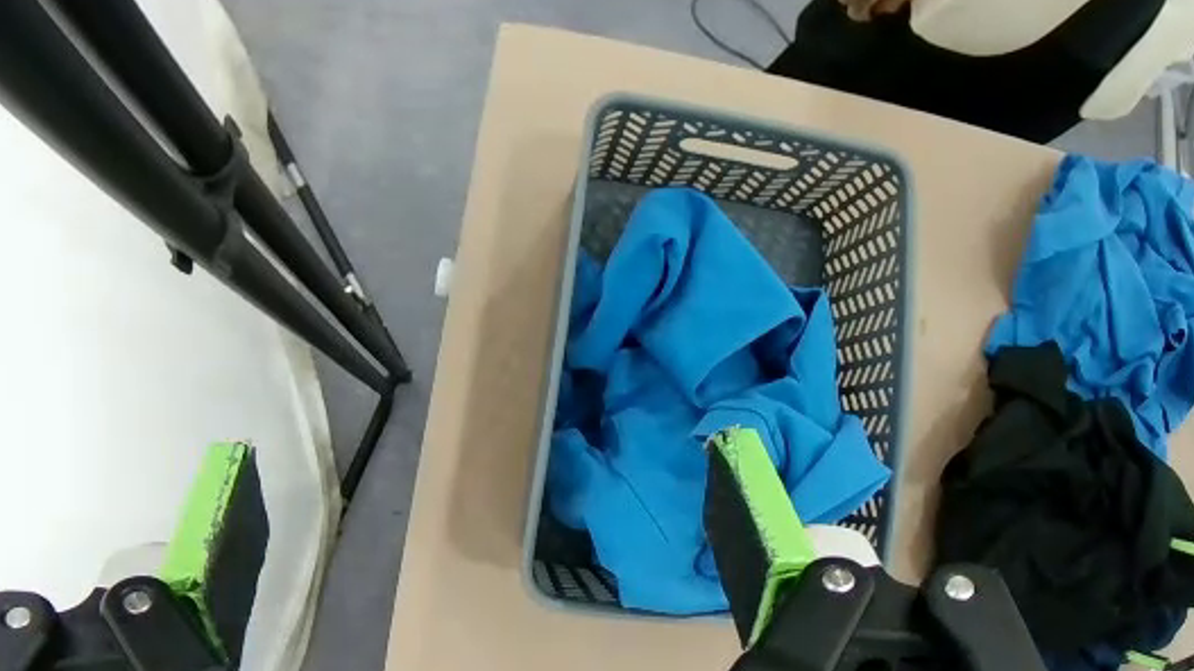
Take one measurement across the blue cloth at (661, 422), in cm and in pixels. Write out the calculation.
True size ≈ 21.1 cm
Edges: (552, 509), (824, 294)
Apparent size = √((824 - 552)² + (509 - 294)²) = 347 px
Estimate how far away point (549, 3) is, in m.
1.620
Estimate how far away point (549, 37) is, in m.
0.640
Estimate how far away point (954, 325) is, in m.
0.613
